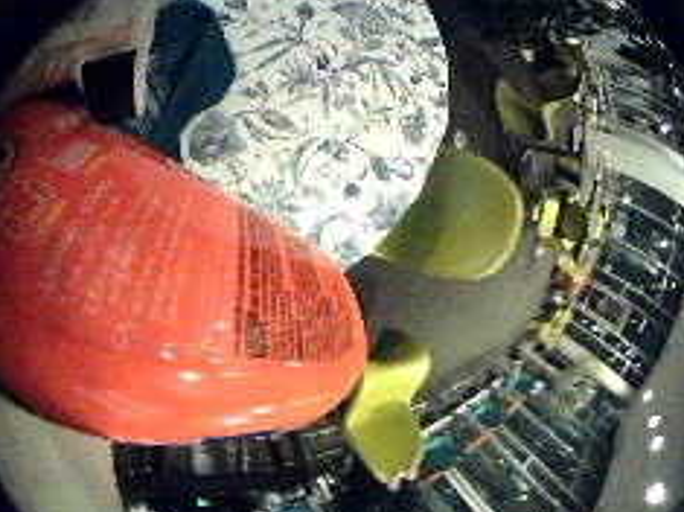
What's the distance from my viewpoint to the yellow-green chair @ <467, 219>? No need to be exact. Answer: Approx. 64 cm.
